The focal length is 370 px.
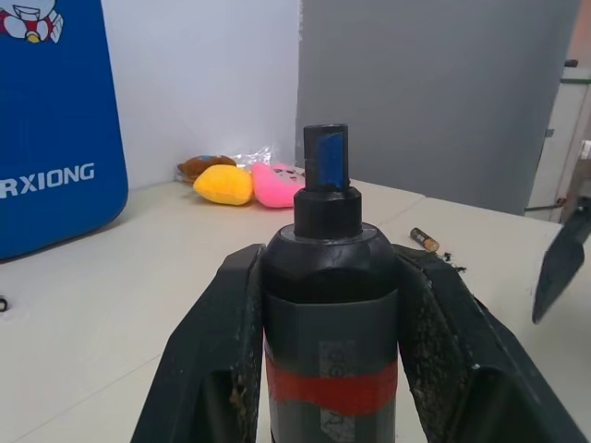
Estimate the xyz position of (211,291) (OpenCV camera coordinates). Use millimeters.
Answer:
(-17, 14, 75)

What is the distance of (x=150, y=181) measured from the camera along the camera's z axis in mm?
605

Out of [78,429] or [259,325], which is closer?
[259,325]

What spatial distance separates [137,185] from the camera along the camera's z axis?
590 millimetres

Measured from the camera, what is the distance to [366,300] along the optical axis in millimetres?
76

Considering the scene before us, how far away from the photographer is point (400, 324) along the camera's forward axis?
3.38 inches

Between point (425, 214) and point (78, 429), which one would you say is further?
point (425, 214)

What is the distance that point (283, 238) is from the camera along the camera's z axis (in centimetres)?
8.5

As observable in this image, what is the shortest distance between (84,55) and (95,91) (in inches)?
1.41

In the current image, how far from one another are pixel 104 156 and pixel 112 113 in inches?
1.96

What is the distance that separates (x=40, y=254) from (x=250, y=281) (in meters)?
0.380

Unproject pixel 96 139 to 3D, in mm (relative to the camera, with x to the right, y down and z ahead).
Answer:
(-216, -94, 399)

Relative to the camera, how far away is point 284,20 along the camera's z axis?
763 millimetres

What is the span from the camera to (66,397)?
205mm

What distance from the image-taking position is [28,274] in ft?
1.078

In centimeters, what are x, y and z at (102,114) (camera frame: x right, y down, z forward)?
(-21.1, -12.2, 40.0)

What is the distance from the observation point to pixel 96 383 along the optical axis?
21.6cm

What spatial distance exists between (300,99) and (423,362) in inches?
32.89

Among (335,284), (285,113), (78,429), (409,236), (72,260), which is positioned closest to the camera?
(335,284)

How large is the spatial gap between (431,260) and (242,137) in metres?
0.701

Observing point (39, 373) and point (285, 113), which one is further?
point (285, 113)

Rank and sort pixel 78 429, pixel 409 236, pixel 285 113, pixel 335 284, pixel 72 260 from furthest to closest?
pixel 285 113, pixel 409 236, pixel 72 260, pixel 78 429, pixel 335 284

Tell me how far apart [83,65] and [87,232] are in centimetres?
18.1
